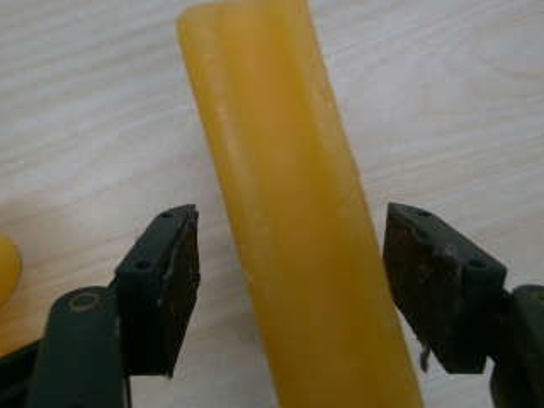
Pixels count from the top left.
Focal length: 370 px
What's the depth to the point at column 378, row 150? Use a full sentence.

From the look of it, the point at column 378, row 150 is 15.4 cm from the camera.

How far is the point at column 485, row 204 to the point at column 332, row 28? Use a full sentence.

The segment joining the point at column 485, row 204 and the point at column 332, row 28 has a length of 9.8 cm.

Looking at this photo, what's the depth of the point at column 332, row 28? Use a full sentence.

The estimated depth of the point at column 332, row 28 from the camera is 15.6 cm.

